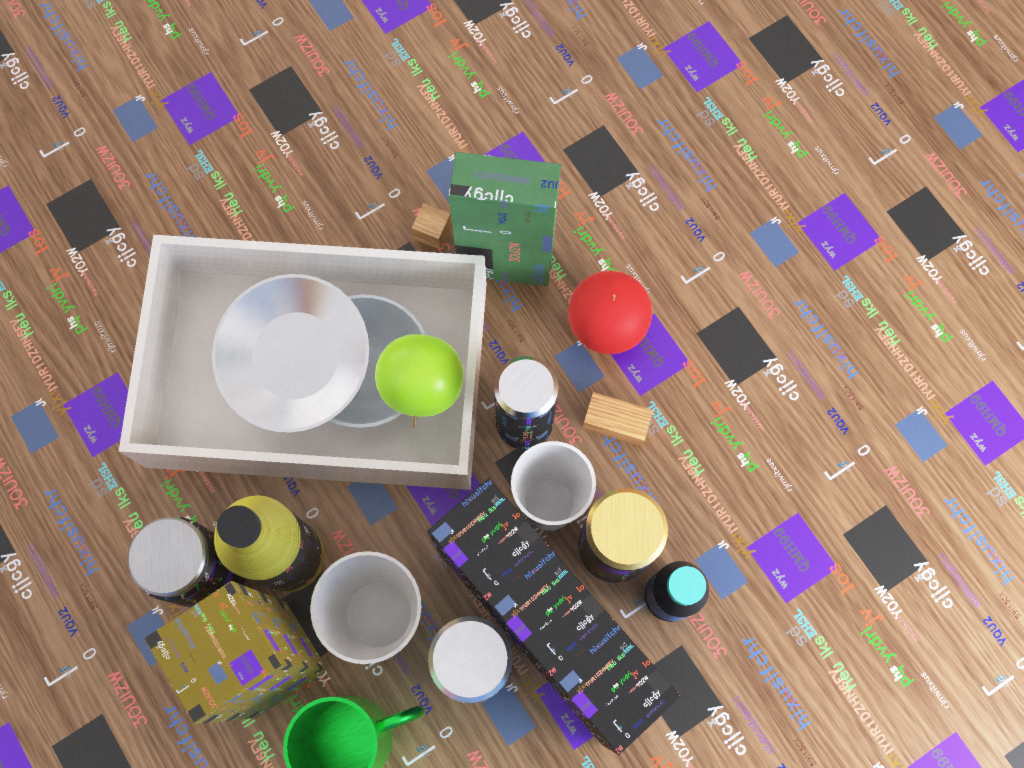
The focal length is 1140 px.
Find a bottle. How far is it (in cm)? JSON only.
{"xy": [268, 544], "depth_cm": 86.8}
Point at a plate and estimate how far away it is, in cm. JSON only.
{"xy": [290, 353], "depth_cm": 102.2}
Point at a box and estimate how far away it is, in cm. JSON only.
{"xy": [552, 617], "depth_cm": 85.6}
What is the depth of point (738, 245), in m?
1.11
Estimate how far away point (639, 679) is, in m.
0.84
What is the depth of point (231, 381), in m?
1.01
